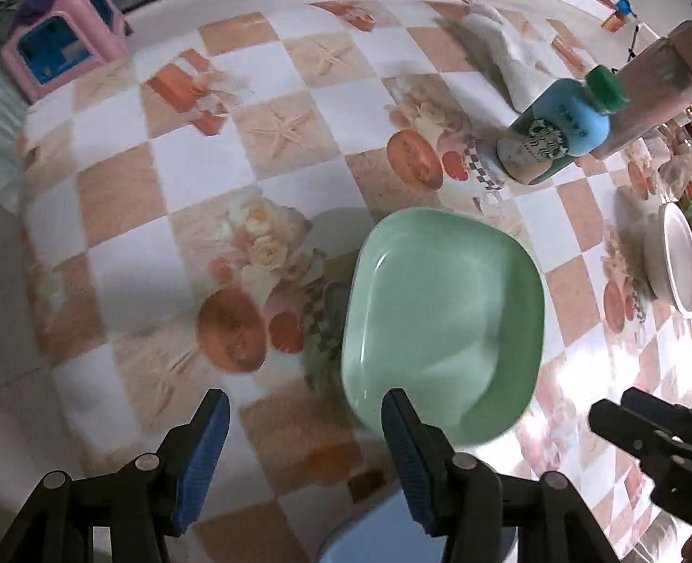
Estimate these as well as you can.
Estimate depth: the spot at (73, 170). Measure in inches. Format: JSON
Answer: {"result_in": 6.9}
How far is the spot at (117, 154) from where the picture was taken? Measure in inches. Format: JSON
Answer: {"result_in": 7.3}
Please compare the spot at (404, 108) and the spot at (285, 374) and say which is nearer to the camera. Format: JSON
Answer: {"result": "spot at (285, 374)"}
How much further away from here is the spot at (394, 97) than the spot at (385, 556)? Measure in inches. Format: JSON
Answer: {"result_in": 2.5}
